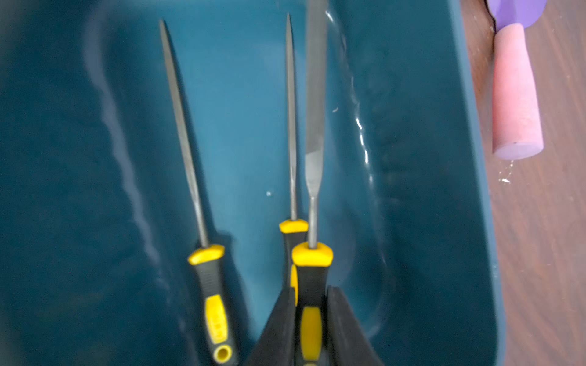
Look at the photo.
Operator: Could you tell me how far to the left or right the storage box near <412, 159> is from the fingers? In inches, please.
Robot: Right by 2.2 inches.
Operator: Still short of the storage box near <412, 159> after the jaws advance 0.9 inches straight ahead? Return a boolean.
Robot: True
Operator: wrist camera vertical offset from the gripper axis to the storage box near <412, 159>
In inches, please.
Robot: Up by 1.9 inches.
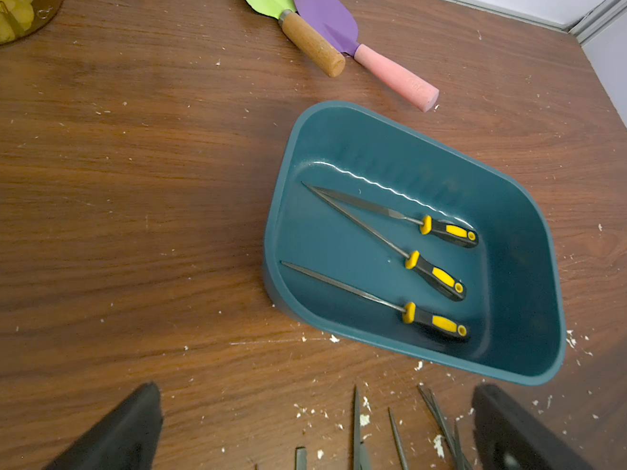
Operator: Could you tell me how far to the left or right the box near <375, 147> is from the fingers? In inches, please.
Robot: Right by 2.3 inches.
Operator: Still short of the box near <375, 147> after the jaws advance 20 inches straight ahead? Return a boolean.
Robot: False
Operator: wrist camera vertical offset from the gripper axis to the box near <375, 147>
In inches, please.
Robot: Up by 0.1 inches.
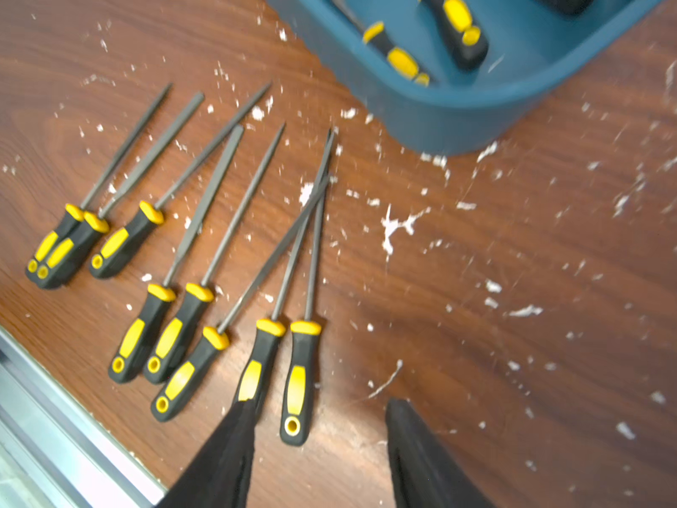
Operator: Could you tell me how far to the left or right the file near <297, 382> is from the fingers? In inches, please.
Robot: Left by 0.3 inches.
Operator: Still short of the file near <297, 382> after the jaws advance 2.9 inches straight ahead? Return a boolean.
Robot: False
